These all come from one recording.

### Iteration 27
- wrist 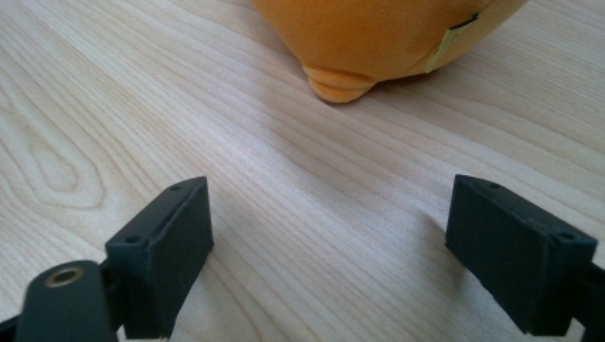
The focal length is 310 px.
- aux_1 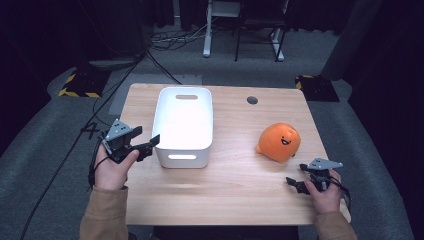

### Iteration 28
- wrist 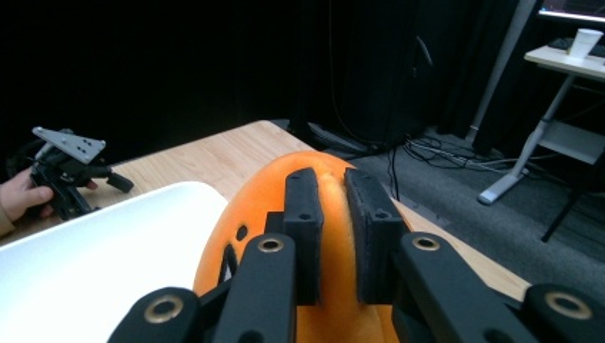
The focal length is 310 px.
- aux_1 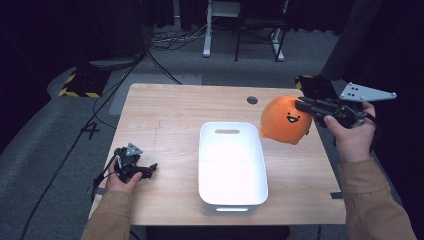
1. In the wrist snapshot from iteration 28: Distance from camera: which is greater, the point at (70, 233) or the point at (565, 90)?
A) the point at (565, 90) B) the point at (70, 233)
A) the point at (565, 90)
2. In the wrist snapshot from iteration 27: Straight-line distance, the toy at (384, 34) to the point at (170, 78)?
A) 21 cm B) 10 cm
B) 10 cm
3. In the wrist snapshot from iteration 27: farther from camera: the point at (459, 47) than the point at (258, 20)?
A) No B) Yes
A) No
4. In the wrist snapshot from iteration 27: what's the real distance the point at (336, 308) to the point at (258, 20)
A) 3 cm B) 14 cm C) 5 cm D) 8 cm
B) 14 cm
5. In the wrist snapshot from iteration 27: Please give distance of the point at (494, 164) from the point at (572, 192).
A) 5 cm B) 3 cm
B) 3 cm
